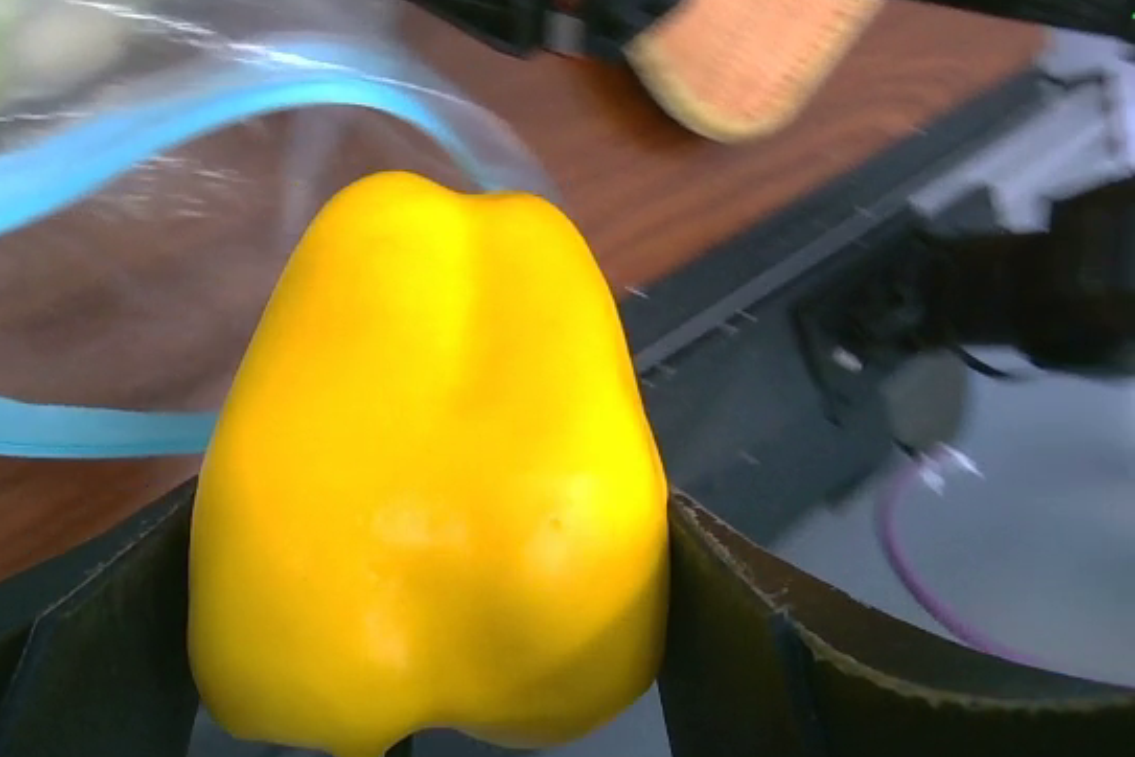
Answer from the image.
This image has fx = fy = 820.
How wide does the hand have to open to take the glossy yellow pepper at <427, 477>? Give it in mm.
about 62 millimeters

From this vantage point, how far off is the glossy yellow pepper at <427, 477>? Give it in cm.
about 10 centimeters

